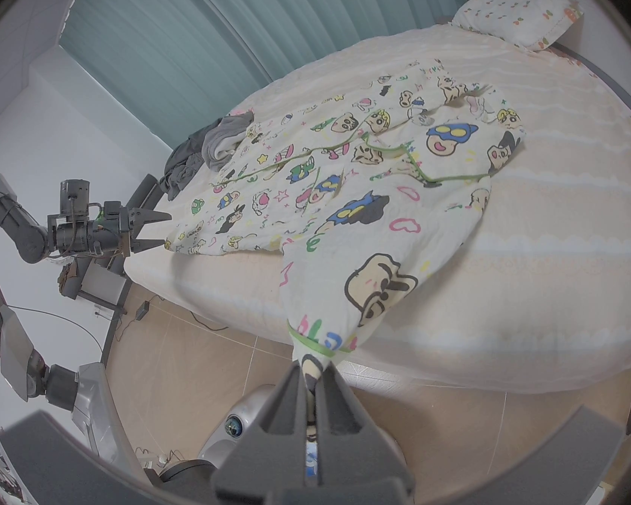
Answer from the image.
The camera is separated from the spot at (358, 387) by 45.4 centimetres.
In the depth comparison of the spot at (393, 137) and the spot at (184, 237), the closer one is the spot at (393, 137).
Of the spot at (215, 215) and the spot at (328, 130), the one sitting further away is the spot at (215, 215).
The range from the camera to the spot at (432, 139) is 16.1 centimetres.
The z-distance from the camera to the spot at (283, 168) is 30.6 centimetres.
Measured in 3D, the distance from the spot at (432, 139) to the spot at (283, 168) is 22.3 centimetres.
